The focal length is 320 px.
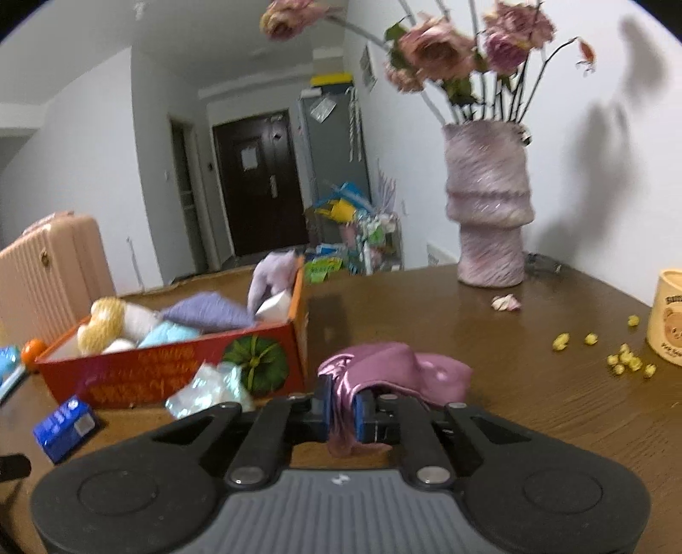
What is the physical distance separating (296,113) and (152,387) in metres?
4.749

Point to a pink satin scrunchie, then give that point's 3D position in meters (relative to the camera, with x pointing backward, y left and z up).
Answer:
(396,372), at (-0.128, -0.022, -0.027)

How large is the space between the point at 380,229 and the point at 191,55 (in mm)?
2975

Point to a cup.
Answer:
(667,324)

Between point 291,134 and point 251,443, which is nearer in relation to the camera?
point 251,443

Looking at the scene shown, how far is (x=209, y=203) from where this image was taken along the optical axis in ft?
12.549

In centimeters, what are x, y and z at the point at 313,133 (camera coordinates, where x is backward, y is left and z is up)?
(-259.5, 26.7, 160.0)

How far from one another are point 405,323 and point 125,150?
294.1 cm

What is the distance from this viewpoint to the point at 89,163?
6.584ft

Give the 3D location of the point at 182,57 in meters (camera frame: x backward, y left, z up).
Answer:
(-2.303, 1.735, 2.722)

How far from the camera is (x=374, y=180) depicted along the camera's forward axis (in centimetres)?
249.0

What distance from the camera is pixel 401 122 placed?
4.686 ft

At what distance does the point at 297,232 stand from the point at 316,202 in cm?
192.0

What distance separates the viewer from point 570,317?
0.311m

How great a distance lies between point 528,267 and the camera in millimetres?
474

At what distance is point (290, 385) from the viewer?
265 millimetres

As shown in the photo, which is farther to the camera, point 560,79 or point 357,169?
point 357,169

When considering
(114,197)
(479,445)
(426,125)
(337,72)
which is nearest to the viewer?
(479,445)

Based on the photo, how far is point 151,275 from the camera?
8.252 feet
